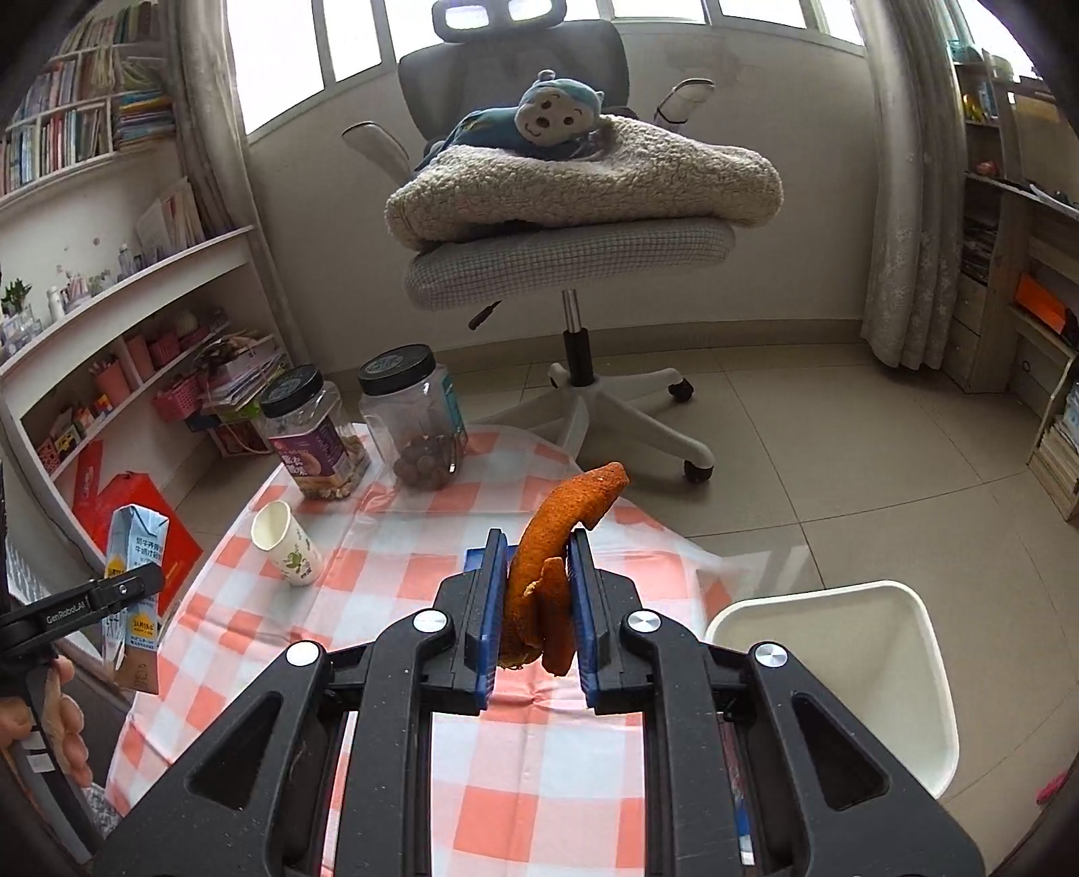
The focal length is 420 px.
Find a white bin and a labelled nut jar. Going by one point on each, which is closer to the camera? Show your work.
White bin: pixel (867, 641), depth ≈ 28.5 cm
Labelled nut jar: pixel (410, 412), depth ≈ 44.7 cm
Depths: 28.5 < 44.7
Answer: white bin
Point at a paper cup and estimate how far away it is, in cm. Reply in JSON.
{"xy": [286, 537], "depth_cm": 36.3}
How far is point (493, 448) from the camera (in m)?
0.56
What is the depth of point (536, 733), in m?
0.25
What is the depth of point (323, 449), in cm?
47.7
